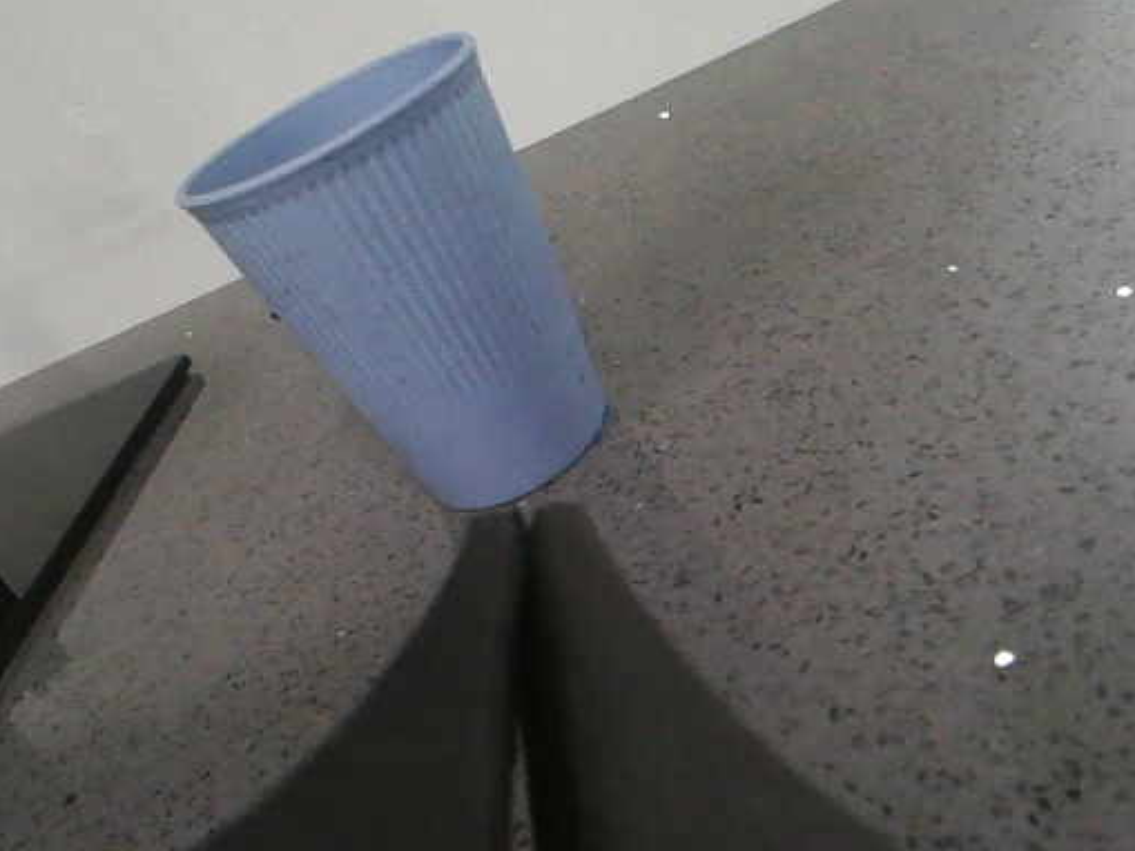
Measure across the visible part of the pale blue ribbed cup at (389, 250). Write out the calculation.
Physical size: about 12.2 cm
Opposite edges: (312, 95), (513, 497)
Size in the image = sqrt((513 - 312)^2 + (497 - 95)^2) = 449 px
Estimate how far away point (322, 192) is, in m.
0.23
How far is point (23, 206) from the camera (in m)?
0.59
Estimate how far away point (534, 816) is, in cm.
8.4
